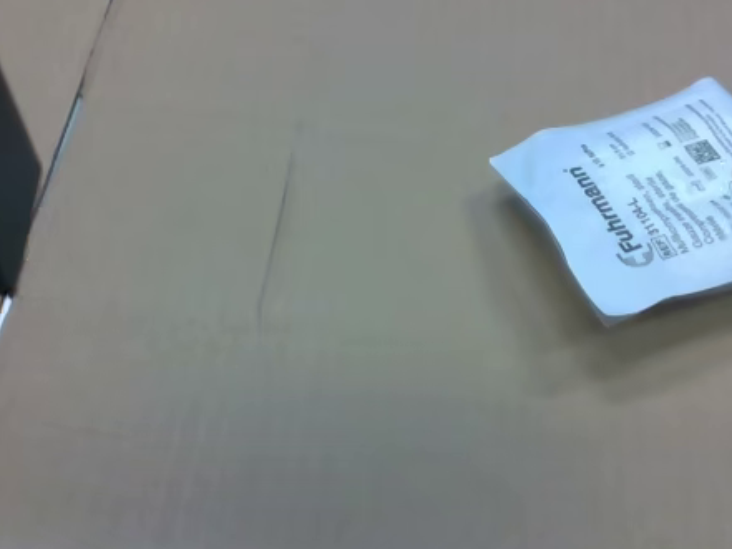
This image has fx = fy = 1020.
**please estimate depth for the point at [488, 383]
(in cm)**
Around 28.9 cm.

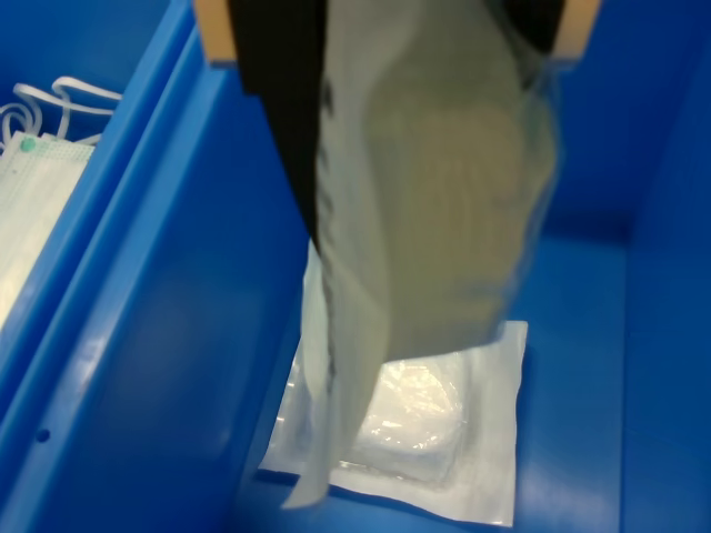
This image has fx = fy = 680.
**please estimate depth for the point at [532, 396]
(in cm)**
Around 25.8 cm.

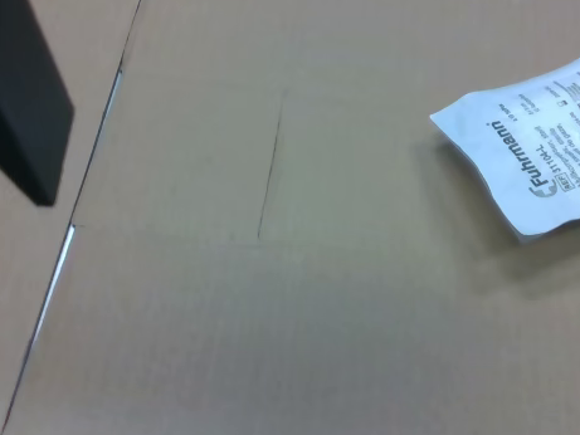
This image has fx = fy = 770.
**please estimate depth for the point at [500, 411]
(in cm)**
Around 26.5 cm.

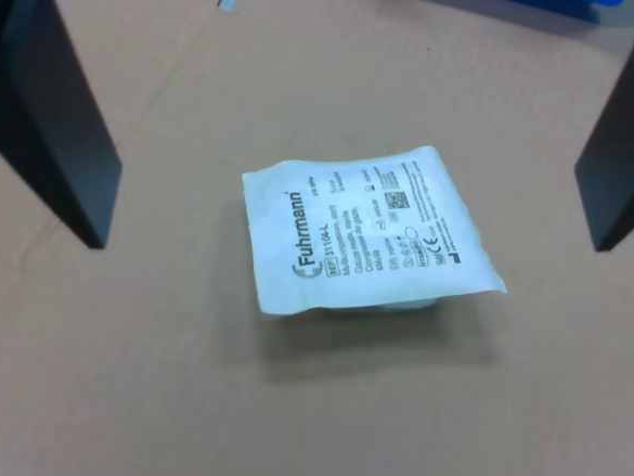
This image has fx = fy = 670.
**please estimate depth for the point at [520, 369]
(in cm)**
Around 24.4 cm.

